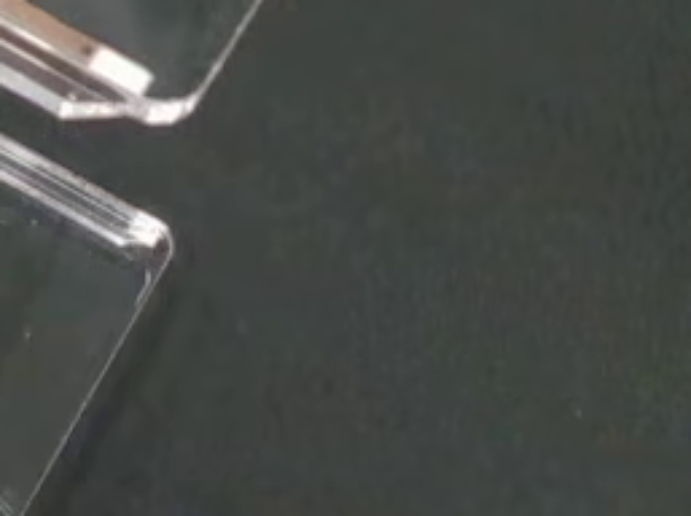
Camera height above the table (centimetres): 32.9
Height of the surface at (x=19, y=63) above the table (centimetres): 18.3
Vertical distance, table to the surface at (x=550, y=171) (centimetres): 0.0
